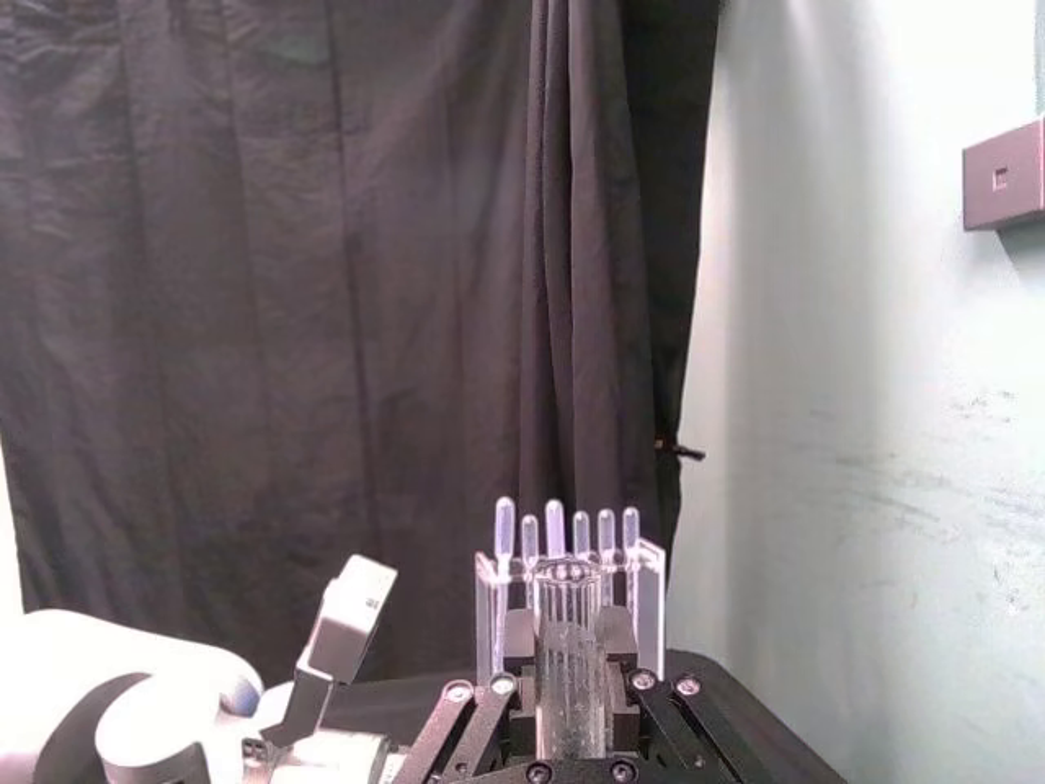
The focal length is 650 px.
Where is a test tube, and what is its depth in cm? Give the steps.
Pixel: (572, 657)
Edges: (536, 658), (605, 657)
Size in the image = sqrt((605 - 536)**2 + (658 - 657)**2) = 69 px
Real size ~ 1.6 cm
Depth = focal length * real size / size in the image = 650 * 1.6 / 69 = 15.1 cm
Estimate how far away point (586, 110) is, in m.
0.901
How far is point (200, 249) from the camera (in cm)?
120.8
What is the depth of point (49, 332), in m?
1.228
